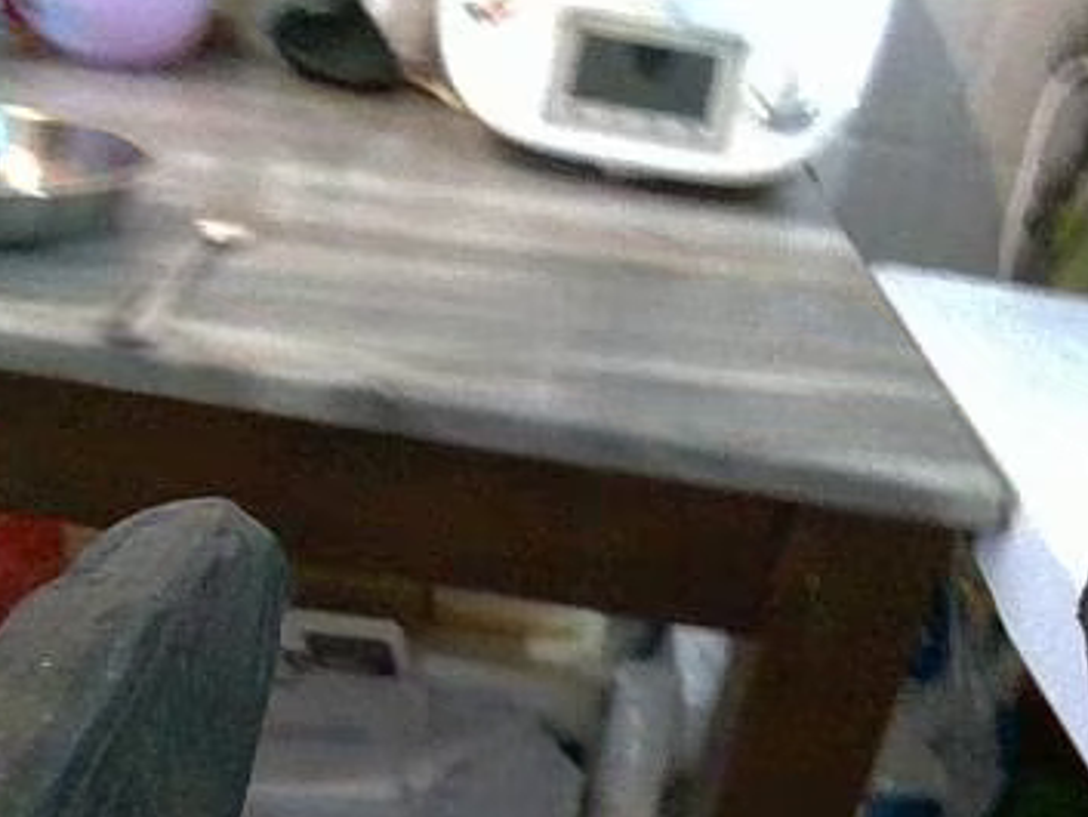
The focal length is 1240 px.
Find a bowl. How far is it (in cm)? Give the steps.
Location: (103, 10)
Endpoints: (12, 1), (208, 20)
Size in pixels = sqrt((208 - 12)^2 + (20 - 1)^2) = 197 px
True size: about 13.1 cm
Distance from the camera = focal length * true size / size in pixels = 1240 * 13.1 / 197 = 82.5 cm
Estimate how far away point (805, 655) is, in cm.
48.5
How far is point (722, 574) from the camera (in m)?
0.467
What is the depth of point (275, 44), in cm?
94.6
